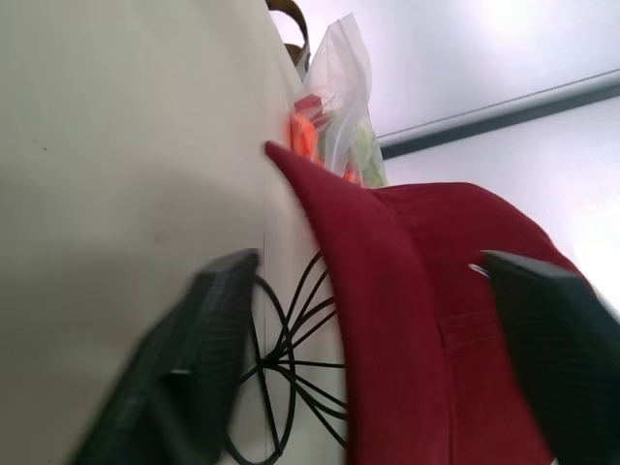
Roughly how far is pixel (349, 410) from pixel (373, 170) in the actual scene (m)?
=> 0.422m.
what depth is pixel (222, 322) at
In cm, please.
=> 7.1cm.
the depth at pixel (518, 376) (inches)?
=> 3.4in.
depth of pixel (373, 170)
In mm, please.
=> 478mm.
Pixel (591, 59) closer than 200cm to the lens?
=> Yes.
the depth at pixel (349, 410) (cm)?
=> 7.8cm.
